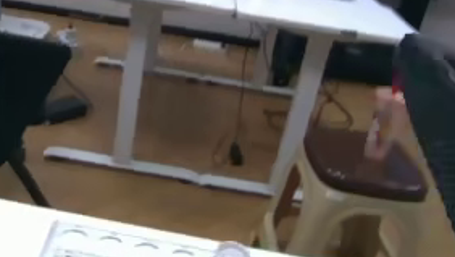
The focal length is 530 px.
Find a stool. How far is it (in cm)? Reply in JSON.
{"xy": [362, 189], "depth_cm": 127.0}
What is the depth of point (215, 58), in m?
3.148
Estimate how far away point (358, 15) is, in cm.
176.0
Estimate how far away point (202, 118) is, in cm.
243.1
